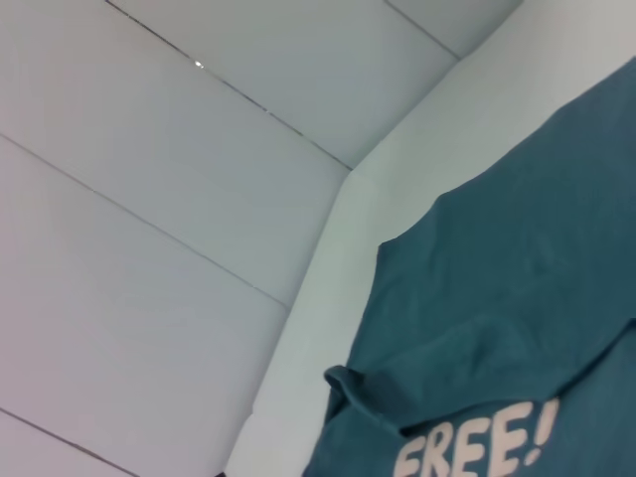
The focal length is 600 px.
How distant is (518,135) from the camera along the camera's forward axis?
2.251 ft

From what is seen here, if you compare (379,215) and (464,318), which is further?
(379,215)

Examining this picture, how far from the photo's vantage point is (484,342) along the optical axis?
1.679ft

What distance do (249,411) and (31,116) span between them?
63.4 cm

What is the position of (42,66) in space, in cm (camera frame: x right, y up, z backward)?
(-50.9, 31.6, -109.9)

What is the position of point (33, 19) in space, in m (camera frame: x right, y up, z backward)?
(-0.536, 0.409, -1.121)

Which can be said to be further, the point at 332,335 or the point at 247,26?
the point at 247,26

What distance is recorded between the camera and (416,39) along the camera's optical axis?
105.8cm

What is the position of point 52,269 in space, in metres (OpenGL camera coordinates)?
(-0.431, -0.046, -0.965)

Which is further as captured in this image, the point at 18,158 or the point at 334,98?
the point at 334,98

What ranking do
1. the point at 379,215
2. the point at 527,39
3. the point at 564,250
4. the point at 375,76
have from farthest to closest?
the point at 375,76
the point at 379,215
the point at 527,39
the point at 564,250

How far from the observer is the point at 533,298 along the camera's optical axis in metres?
0.486

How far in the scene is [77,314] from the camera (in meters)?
0.953

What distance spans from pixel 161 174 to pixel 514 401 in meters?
0.858

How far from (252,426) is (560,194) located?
0.612 metres

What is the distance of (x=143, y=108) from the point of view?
1.165 m

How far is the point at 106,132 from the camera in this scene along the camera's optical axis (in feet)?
3.650

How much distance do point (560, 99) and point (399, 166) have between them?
403 mm

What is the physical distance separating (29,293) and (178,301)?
230 mm

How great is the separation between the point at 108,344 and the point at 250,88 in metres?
0.596

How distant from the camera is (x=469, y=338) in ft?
1.761

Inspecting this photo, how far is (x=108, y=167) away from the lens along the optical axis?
3.571ft

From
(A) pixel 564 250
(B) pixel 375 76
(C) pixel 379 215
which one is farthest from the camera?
(B) pixel 375 76
